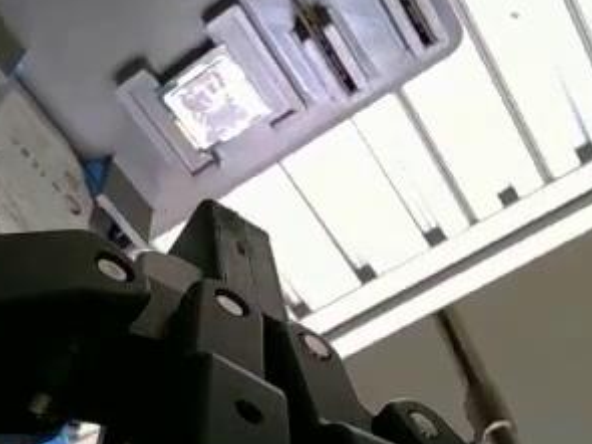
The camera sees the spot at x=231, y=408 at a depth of 8.7 centimetres.
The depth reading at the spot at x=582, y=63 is 37.7 centimetres.
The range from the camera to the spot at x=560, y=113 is 38.8 centimetres.
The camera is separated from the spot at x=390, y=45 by 35.3 centimetres.
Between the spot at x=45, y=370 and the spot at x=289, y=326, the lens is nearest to the spot at x=45, y=370.
